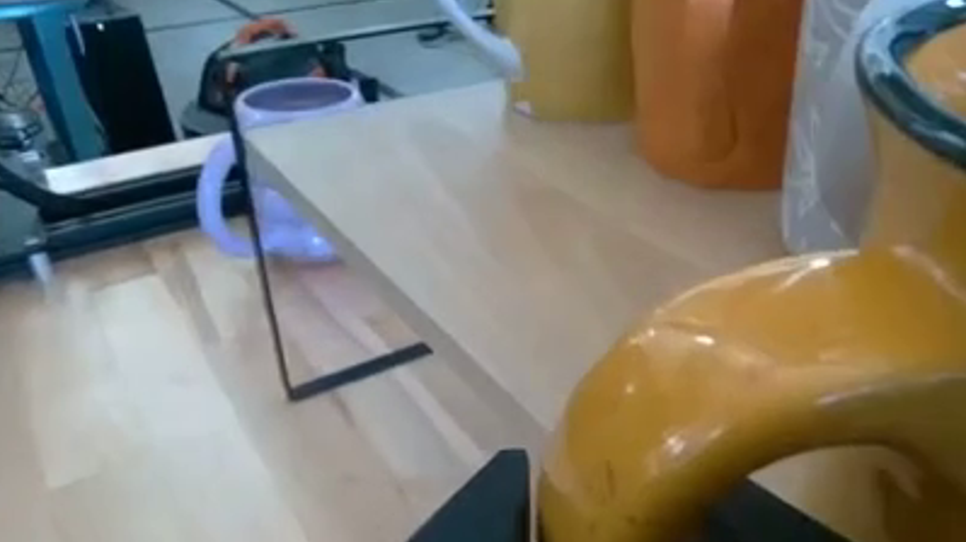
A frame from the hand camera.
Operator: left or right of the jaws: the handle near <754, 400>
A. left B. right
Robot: B
